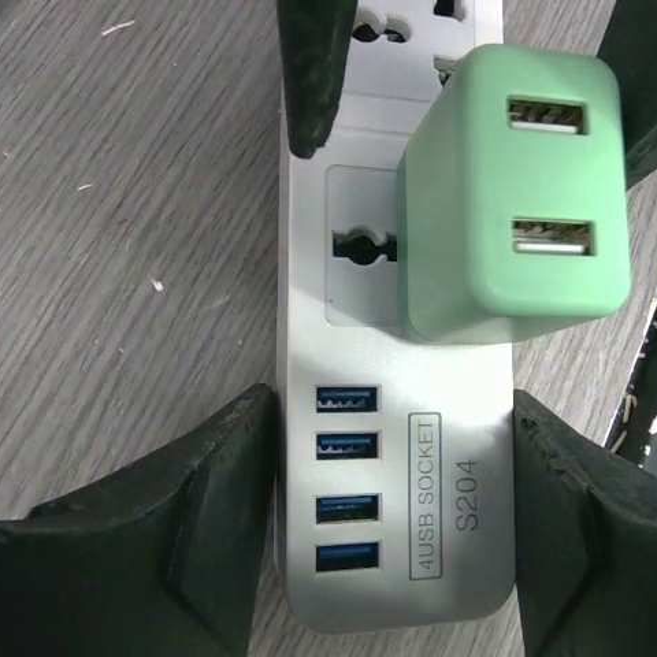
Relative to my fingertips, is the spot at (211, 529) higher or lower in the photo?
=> Lower.
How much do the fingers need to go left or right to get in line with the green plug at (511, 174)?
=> 0.7 inches to the right.
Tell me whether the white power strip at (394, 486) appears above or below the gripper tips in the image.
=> Below.
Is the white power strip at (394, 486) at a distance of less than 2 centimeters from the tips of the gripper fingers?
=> No.
